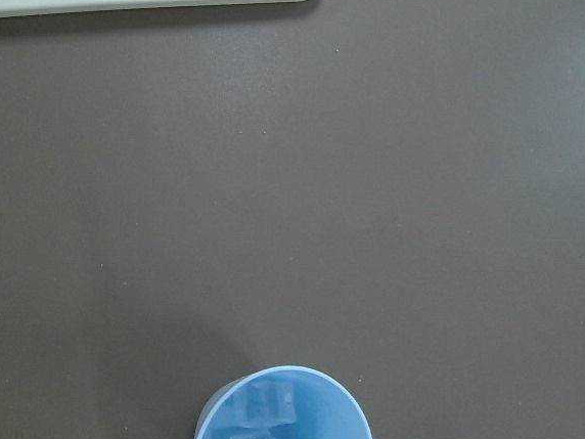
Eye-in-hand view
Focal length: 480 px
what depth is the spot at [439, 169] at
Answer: It's roughly 34.9 centimeters from the lens.
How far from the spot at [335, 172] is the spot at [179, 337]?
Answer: It comes to 14.6 centimeters.
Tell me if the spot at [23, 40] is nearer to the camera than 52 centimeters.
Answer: Yep.
